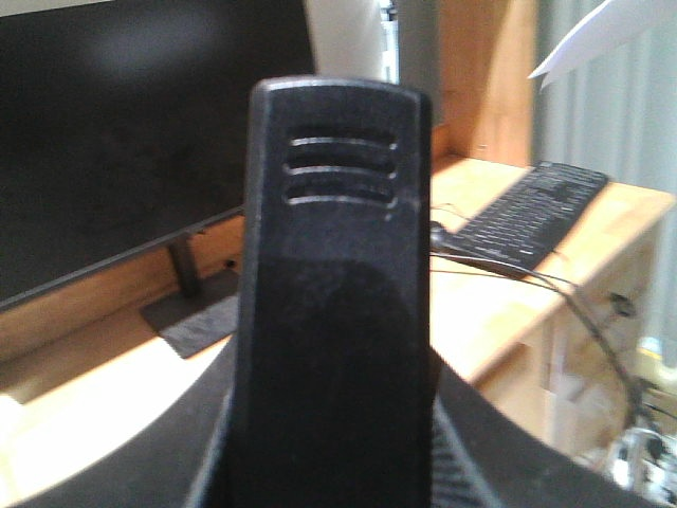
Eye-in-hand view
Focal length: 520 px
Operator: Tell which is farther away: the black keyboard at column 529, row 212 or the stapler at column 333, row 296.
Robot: That's the black keyboard.
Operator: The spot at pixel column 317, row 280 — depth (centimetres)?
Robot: Close to 8.3 centimetres.
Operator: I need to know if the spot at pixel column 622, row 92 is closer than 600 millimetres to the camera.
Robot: Nope.
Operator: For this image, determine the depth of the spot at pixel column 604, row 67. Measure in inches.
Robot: 51.8 inches from the camera.
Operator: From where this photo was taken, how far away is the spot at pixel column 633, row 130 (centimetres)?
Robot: Maybe 132.2 centimetres.
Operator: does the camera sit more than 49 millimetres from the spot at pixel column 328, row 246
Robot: Yep.
